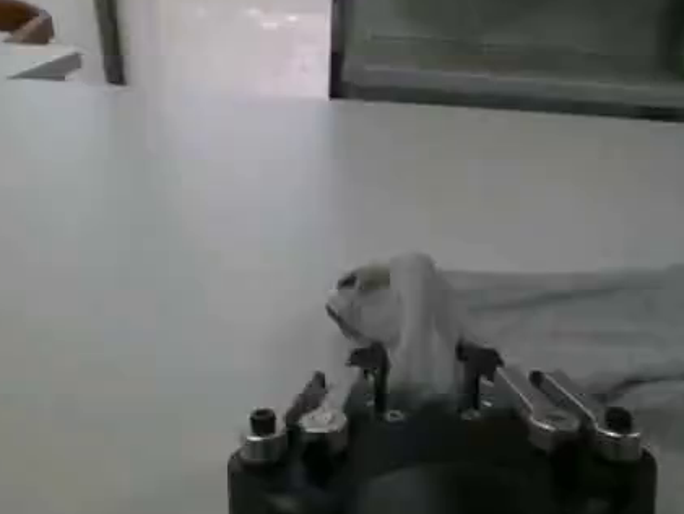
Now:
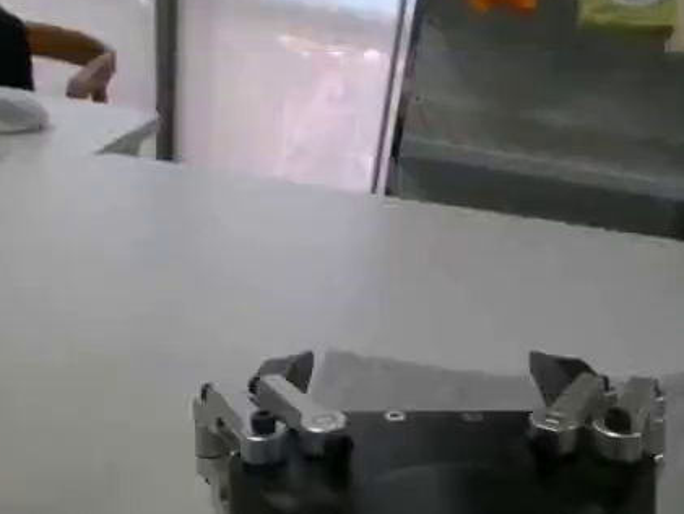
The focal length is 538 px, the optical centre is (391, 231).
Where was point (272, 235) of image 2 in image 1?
[174, 129]
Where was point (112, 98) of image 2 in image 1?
hidden
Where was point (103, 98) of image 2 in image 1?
hidden
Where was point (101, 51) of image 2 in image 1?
[36, 15]
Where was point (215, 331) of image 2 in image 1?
[98, 195]
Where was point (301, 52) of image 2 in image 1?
[244, 0]
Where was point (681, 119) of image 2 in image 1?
[628, 31]
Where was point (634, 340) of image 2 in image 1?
[522, 186]
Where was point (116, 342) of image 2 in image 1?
out of view
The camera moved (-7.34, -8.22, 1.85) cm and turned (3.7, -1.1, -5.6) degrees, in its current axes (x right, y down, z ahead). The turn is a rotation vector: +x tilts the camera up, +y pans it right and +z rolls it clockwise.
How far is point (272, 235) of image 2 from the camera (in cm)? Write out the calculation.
Match in image 1: (174, 129)
Lens distortion: small
Corrected for the turn = (174, 129) rotated by (-3.7, 1.1, 5.6) degrees = (197, 145)
Parallax in y = 145 − 235 = -90 px
Pixels from centre = 145 − 231 = -86 px
Depth = (focal length × move down − pixels from centre × move ahead) / parallax = (538 × (-8.22) − (-86) × 1.85) / (-90) = (-4422.36 − (-159.1)) / (-90) = -4263.26 / (-90) = 47.4 cm
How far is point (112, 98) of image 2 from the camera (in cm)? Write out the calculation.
Match in image 1: hidden, so can't triangulate
Estimated depth ≈ 173.0 cm
